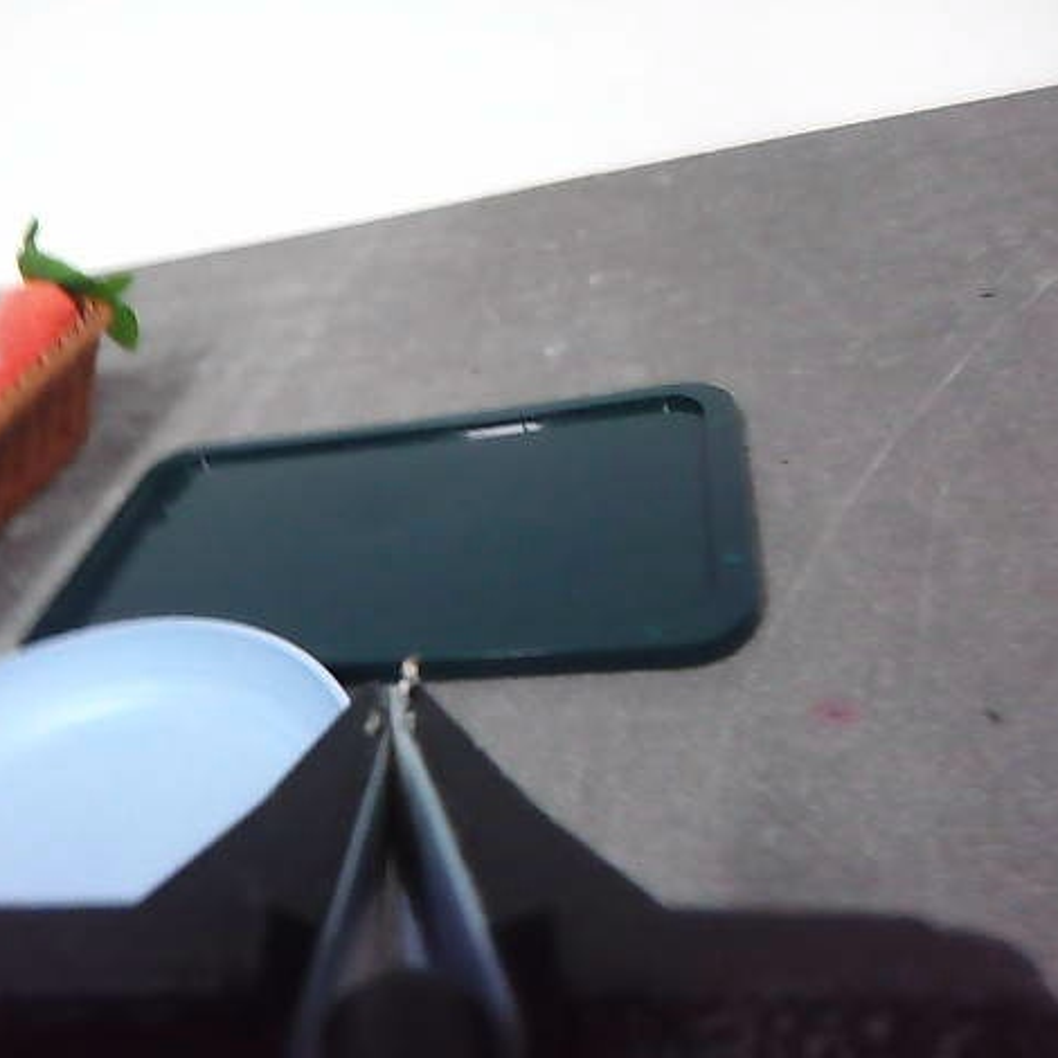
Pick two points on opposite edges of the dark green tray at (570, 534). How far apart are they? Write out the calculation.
Real span: about 26.7 cm
Edge pixels: (53, 603), (752, 516)
Span in the image = sqrt((752 - 53)^2 + (603 - 516)^2) = 704 px
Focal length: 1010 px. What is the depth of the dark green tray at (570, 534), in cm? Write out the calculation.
Depth = focal length * real span / span in the image = 1010 * 26.7 / 704 = 38.3 cm
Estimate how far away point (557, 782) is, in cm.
27.7
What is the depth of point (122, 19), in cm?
72.0
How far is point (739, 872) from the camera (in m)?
0.241
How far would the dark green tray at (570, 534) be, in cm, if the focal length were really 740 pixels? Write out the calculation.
Depth = focal length * real span / span in the image = 740 * 26.7 / 704 = 28.1 cm
